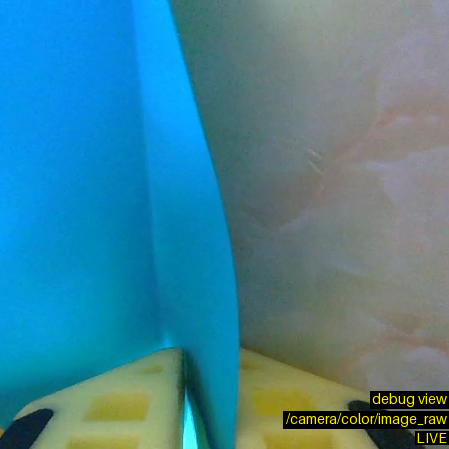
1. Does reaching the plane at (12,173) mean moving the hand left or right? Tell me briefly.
left
